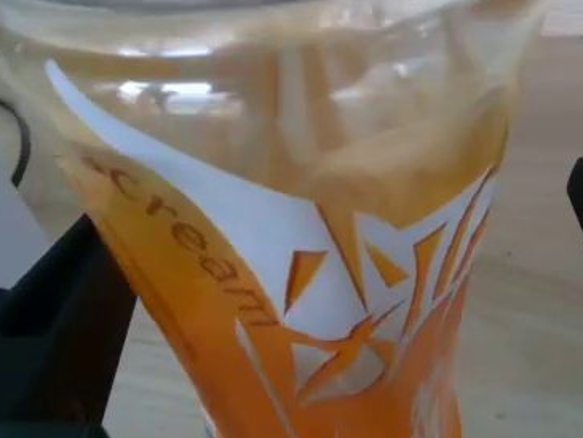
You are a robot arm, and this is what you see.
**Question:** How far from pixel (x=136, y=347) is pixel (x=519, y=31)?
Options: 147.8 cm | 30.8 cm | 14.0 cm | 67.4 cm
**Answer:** 30.8 cm

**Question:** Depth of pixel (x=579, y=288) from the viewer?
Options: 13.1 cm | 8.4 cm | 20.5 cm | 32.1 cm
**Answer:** 20.5 cm

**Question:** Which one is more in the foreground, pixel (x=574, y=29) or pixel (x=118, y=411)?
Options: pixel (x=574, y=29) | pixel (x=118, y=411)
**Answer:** pixel (x=118, y=411)

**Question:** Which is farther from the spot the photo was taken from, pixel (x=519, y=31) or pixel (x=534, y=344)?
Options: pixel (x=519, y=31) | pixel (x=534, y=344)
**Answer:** pixel (x=519, y=31)

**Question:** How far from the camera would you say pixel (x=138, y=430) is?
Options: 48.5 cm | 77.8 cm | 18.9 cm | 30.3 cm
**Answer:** 18.9 cm

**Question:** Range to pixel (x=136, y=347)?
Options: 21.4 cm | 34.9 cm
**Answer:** 21.4 cm

